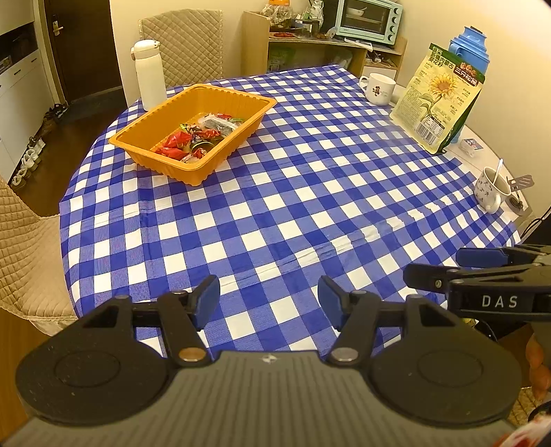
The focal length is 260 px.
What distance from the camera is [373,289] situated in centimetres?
32.0

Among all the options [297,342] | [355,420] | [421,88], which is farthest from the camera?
[421,88]

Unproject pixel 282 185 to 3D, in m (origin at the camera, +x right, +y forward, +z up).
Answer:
(0.011, 0.424, 0.063)

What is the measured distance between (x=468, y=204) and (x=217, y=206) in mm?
510

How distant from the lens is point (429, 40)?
3.224ft

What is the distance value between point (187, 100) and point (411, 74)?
1392 mm

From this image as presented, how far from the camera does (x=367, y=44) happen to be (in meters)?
1.145

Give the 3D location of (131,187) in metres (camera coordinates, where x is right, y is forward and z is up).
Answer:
(-0.239, 0.384, 0.059)

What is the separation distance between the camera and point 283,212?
0.389 m

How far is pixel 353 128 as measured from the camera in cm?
56.7

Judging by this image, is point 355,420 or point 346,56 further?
point 346,56

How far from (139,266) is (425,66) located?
2.538ft

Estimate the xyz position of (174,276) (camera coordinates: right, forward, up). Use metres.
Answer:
(-0.128, 0.307, -0.068)

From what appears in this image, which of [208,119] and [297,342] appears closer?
[297,342]

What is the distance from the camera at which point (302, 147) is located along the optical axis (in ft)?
1.614

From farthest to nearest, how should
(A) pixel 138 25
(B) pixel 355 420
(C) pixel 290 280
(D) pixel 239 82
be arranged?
(A) pixel 138 25 → (D) pixel 239 82 → (C) pixel 290 280 → (B) pixel 355 420

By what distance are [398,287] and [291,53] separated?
1590 millimetres

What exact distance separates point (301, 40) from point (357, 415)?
1327 millimetres

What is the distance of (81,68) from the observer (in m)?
1.906

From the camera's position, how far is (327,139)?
520 mm

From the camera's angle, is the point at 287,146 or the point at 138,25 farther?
the point at 138,25

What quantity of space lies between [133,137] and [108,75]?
278.6 centimetres

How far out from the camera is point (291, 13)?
105.2 cm
